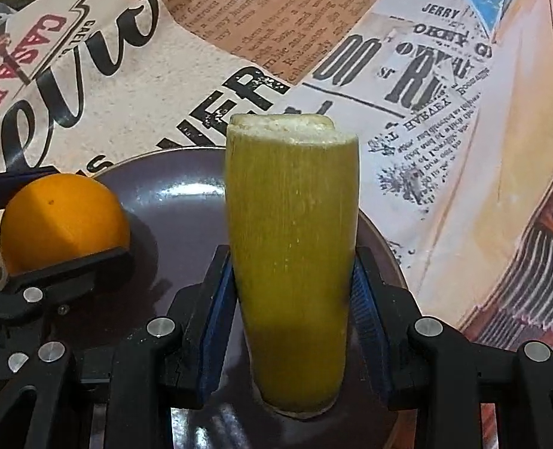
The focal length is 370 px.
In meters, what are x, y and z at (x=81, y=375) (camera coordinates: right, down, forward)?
(-0.043, 0.035, 0.069)

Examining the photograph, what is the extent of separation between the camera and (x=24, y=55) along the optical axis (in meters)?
0.265

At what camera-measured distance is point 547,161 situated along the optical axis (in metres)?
0.173

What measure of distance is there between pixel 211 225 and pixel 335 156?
105mm

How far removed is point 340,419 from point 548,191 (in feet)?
0.532

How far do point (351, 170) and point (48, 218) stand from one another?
12.2cm

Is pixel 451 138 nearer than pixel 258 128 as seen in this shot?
No

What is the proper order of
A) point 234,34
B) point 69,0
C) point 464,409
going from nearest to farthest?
point 464,409
point 234,34
point 69,0

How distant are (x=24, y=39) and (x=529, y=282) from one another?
0.449 meters

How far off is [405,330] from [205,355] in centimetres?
4.6

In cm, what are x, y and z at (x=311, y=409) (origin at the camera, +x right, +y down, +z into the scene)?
(1.3, 7.4, 13.4)

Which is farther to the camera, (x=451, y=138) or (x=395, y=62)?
(x=395, y=62)

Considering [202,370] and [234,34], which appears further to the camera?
[234,34]

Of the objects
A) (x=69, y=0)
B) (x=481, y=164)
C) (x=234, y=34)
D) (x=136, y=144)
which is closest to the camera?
(x=481, y=164)

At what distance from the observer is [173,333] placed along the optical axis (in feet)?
0.262

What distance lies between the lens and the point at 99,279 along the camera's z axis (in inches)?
5.05

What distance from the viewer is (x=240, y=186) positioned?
3.88 inches

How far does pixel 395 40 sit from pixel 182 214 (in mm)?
196

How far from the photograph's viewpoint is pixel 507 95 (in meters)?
0.195

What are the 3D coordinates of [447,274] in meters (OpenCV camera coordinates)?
(0.080, 0.026, 0.161)

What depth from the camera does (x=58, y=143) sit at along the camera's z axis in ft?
0.749

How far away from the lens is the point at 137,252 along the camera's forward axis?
7.04 inches

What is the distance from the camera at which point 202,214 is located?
185 mm
